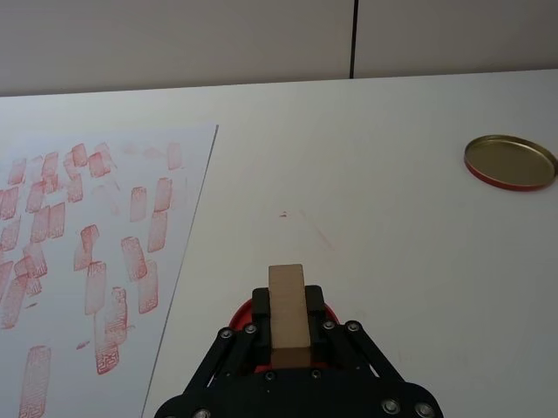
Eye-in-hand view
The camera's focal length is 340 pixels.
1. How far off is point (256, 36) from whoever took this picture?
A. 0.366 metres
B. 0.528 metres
A.
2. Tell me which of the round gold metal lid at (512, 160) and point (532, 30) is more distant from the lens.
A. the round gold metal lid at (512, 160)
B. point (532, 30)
B.
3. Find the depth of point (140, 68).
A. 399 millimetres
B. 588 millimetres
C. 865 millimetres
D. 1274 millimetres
A.
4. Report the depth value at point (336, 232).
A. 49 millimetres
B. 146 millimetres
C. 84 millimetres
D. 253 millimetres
D.
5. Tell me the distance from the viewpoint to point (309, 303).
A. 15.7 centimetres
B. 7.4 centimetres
A.
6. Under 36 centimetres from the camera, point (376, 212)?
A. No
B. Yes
B.
